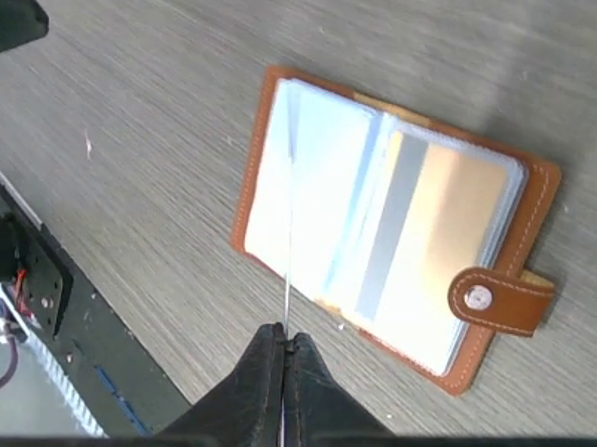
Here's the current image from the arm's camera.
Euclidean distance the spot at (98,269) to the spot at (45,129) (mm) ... 137
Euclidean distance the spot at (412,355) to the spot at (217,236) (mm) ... 149
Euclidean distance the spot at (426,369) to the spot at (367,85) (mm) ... 130
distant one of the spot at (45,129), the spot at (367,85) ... spot at (45,129)
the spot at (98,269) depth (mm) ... 458
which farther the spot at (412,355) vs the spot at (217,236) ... spot at (217,236)
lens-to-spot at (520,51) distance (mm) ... 224
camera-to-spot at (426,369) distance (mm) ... 248
